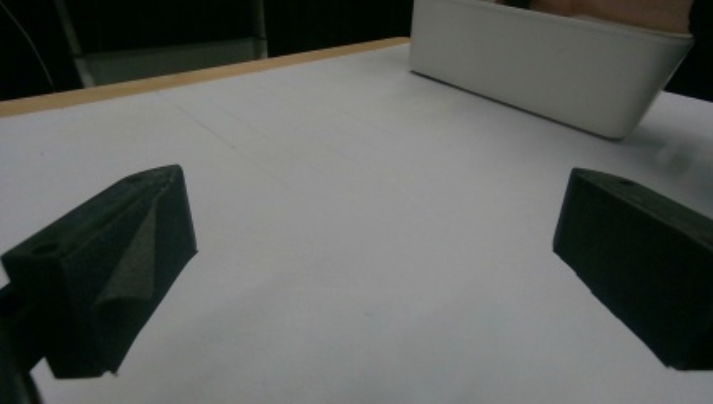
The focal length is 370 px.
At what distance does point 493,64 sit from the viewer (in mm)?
391

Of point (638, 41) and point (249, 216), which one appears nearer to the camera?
point (249, 216)

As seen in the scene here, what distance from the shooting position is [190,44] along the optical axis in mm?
1642

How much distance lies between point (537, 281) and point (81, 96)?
1.527 ft

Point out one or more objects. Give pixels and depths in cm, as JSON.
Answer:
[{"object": "white bin", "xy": [545, 69], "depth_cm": 35.9}]

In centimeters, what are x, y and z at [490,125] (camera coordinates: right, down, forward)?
(13.3, -7.7, 36.5)

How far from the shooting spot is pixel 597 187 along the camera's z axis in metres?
0.083

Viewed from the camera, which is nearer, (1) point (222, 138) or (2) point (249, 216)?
(2) point (249, 216)

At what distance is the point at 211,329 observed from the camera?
0.526 ft

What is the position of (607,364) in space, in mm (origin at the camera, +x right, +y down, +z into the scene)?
(112, 72, 162)

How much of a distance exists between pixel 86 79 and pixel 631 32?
1.715 meters

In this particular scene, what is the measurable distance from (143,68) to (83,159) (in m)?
1.570

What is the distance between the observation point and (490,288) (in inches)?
7.57

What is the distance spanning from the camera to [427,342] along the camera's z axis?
0.537 feet

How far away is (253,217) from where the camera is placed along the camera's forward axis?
0.223m

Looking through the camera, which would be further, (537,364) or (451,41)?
(451,41)

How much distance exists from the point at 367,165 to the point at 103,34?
5.310 feet

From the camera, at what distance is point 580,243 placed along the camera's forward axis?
0.089 meters
